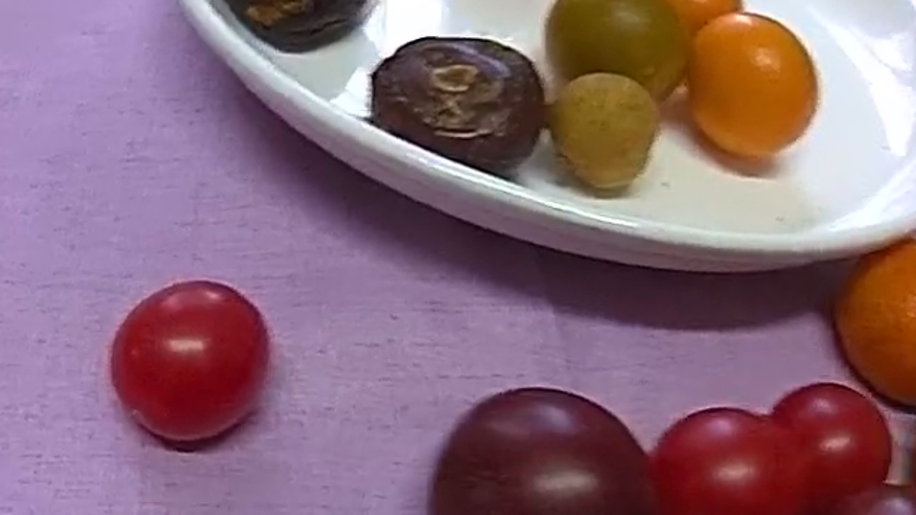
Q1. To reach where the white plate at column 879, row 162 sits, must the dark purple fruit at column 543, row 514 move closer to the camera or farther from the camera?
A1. farther

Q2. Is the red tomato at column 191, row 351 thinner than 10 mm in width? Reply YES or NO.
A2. NO

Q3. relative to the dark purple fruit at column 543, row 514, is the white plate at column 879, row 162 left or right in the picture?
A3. right

